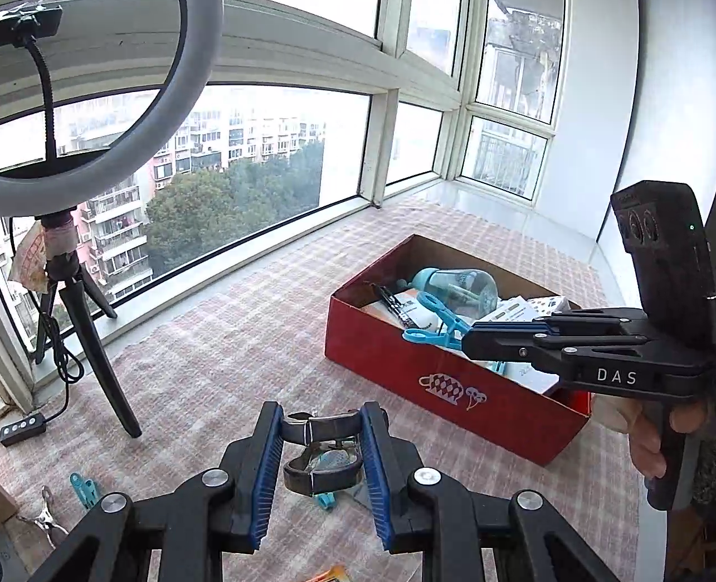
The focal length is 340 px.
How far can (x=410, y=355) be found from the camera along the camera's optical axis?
1.105 feet

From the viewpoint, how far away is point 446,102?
45.98 inches

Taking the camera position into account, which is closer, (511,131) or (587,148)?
(587,148)

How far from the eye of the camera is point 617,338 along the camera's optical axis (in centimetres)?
13.7

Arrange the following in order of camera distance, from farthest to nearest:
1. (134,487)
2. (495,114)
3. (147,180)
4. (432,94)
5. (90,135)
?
(495,114) > (432,94) > (147,180) > (90,135) > (134,487)

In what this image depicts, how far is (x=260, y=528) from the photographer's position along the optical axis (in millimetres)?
64

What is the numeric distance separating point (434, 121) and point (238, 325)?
1.239m

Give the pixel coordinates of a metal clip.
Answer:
(46, 519)

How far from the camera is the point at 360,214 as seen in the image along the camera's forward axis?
871 mm

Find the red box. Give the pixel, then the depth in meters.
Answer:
(439, 384), 0.335 meters

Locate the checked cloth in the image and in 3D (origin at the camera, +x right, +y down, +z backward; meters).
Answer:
(228, 345), at (-0.160, 0.067, -0.399)

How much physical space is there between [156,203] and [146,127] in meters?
0.239

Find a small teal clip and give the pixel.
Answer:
[84,488]

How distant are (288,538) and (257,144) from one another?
572 mm

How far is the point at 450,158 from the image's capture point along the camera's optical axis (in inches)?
57.24

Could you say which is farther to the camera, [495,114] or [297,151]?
[495,114]

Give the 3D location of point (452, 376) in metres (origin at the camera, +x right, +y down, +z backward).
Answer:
(0.094, 0.082, -0.321)

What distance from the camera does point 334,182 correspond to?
31.95 inches

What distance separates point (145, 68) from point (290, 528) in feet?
1.565

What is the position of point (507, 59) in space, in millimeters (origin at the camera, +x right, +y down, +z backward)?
(688, -1034, -1158)

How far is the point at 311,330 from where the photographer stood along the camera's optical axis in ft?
1.474
